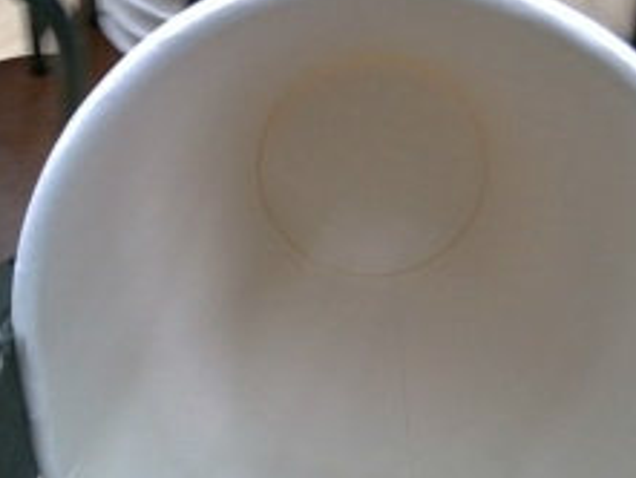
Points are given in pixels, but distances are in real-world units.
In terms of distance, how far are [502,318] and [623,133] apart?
1.82 inches

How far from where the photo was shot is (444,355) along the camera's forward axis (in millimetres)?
116

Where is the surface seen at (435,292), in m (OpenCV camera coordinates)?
(0.025, 0.012, 0.138)

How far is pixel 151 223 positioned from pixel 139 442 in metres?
0.031

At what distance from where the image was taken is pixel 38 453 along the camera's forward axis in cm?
7.1

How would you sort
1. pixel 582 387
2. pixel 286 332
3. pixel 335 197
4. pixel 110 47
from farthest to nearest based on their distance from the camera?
pixel 110 47, pixel 335 197, pixel 286 332, pixel 582 387

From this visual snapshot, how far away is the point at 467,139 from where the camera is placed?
0.140 meters

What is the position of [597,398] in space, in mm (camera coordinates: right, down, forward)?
(37, 21, 86)

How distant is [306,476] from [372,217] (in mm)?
70

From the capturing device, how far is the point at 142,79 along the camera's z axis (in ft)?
0.206

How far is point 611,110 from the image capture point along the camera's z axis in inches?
2.65

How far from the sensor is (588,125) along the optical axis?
2.95 inches

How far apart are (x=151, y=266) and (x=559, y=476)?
0.212 ft

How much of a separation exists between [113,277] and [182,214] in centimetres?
1.9

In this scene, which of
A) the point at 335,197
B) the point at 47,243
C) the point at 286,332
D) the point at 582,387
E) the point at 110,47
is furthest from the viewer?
the point at 110,47

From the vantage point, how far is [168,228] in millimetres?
96

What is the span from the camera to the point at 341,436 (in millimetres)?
105

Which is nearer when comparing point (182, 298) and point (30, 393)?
point (30, 393)

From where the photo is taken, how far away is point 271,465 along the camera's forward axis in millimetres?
97

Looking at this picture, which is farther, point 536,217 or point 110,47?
point 110,47

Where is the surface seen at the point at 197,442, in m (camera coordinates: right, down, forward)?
(-0.018, 0.031, 0.094)

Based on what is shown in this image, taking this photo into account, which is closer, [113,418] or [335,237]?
[113,418]

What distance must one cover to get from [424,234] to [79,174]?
10.0 cm
